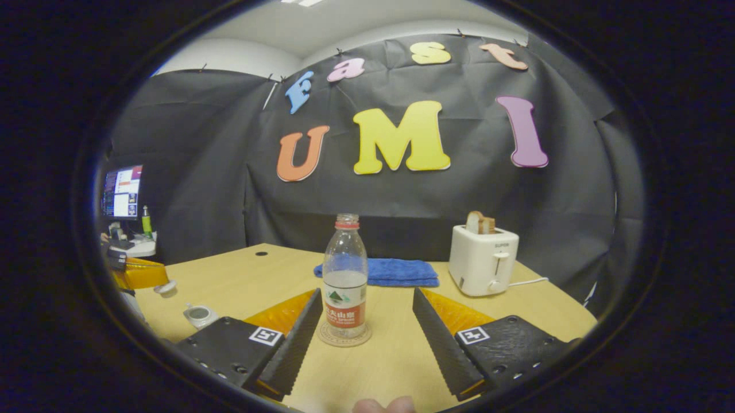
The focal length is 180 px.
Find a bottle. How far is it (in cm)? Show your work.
Position in the image: (345, 256)
Edge pixels: (322, 275), (367, 275)
Apparent span = 367 - 322 = 45 px
Physical span ≈ 5.9 cm
Distance from the camera = focal length * physical span / apparent span = 180 * 5.9 / 45 = 23.6 cm
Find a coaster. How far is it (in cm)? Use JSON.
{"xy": [330, 339], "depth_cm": 22.4}
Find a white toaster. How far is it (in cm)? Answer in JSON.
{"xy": [483, 253], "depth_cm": 32.8}
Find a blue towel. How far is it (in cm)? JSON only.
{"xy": [391, 273], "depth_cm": 48.4}
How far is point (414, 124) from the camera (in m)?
0.613
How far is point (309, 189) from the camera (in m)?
0.824
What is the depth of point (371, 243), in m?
0.708
